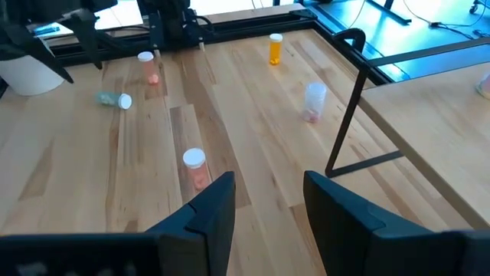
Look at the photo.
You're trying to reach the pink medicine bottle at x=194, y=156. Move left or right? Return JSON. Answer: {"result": "left"}
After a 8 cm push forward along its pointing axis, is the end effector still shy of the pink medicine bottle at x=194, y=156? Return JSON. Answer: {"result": true}
